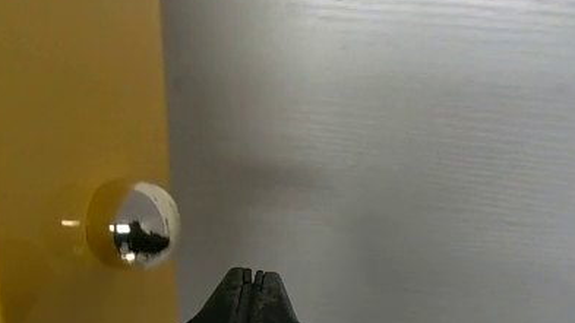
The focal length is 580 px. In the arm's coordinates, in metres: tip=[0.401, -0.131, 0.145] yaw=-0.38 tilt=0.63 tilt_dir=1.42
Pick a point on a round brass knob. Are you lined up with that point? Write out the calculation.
Round brass knob: pixel (141, 222)
Spot straight below the gripper: (313, 182)
Error right in the picture ≈ -0.023 m
Error up in the picture ≈ 0.020 m, ignoring height (the point only appears below the landing spot because of the viewpoint)
Picture right, in the arm's axes = (cos(yaw), sin(yaw)) = (cos(-0.38), sin(-0.38)) = (0.929, -0.371)
Picture up, in the arm's axes = (-sin(yaw), cos(yaw)) = (0.371, 0.929)
Move = error right × picture right + error up × picture up = -0.023 × (0.929, -0.371) + 0.020 × (0.371, 0.929) = (-0.014, 0.027) m
Target = tip + move = (0.401, -0.131) + (-0.014, 0.027) = (0.387, -0.104) m
Distance to move = √((-0.014)² + 0.027²) = 0.030 m
Lined up (within 0.02 m)? 0.030 ≥ 0.02, so no
